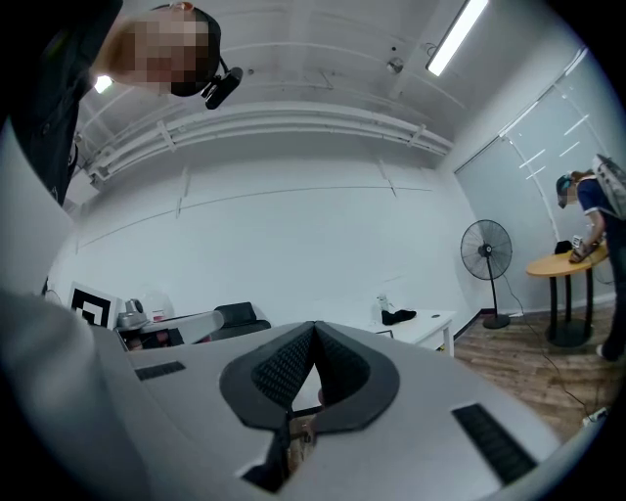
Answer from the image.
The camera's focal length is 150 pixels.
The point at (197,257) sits 3.8 feet from the camera.
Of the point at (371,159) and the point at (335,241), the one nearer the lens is the point at (335,241).
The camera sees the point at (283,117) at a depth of 3.8 feet.
